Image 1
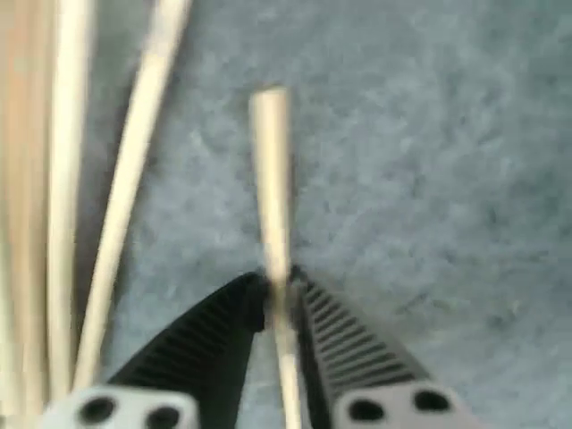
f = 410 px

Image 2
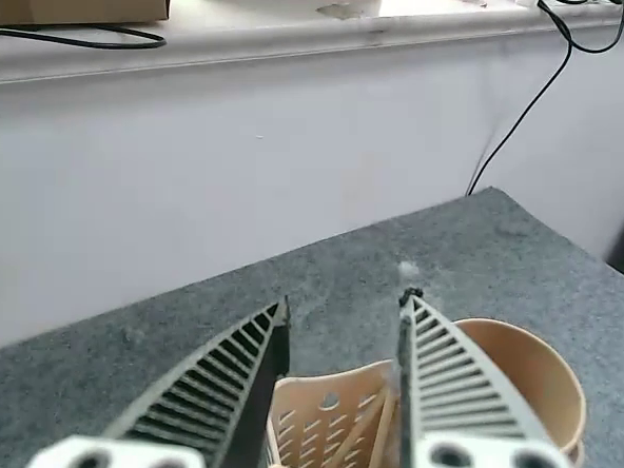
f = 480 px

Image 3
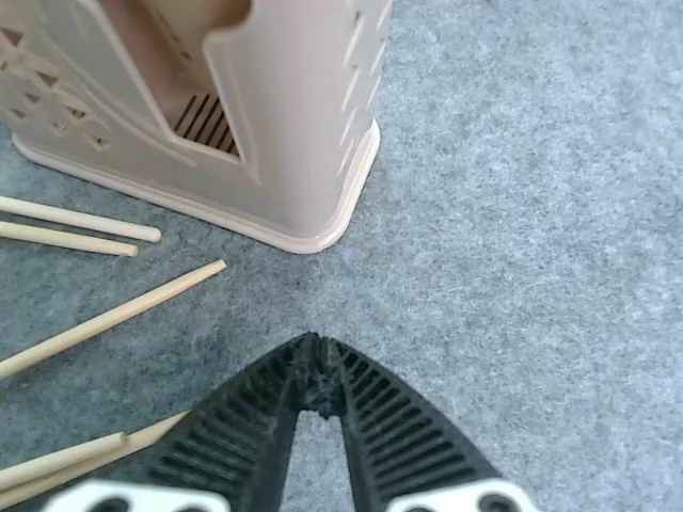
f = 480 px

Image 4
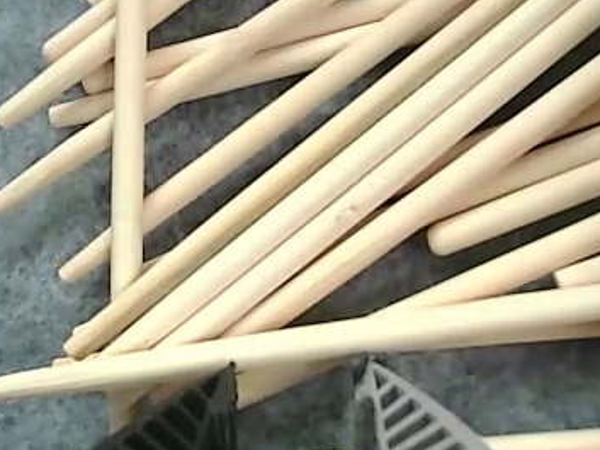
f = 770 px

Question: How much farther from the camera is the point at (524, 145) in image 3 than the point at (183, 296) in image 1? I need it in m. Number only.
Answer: 0.074

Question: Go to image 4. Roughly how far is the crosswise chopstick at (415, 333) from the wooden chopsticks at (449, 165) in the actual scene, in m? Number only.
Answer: 0.029

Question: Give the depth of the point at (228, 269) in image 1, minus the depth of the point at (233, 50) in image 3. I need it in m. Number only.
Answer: 0.030

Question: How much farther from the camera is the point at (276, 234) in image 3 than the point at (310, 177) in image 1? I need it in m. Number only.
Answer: 0.077

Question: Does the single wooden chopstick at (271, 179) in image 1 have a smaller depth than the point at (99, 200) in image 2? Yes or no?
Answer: Yes.

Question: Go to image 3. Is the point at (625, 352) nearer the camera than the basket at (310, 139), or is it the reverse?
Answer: basket at (310, 139)

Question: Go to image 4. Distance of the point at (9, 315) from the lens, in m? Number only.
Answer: 0.147

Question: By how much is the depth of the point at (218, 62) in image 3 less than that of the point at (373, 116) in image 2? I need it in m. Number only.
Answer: 0.427

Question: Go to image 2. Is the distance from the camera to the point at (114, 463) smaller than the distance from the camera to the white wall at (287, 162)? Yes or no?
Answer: Yes.

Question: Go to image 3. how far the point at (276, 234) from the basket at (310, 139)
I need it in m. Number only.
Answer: 0.064

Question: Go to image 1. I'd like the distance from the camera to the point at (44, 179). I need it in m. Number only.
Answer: 0.105

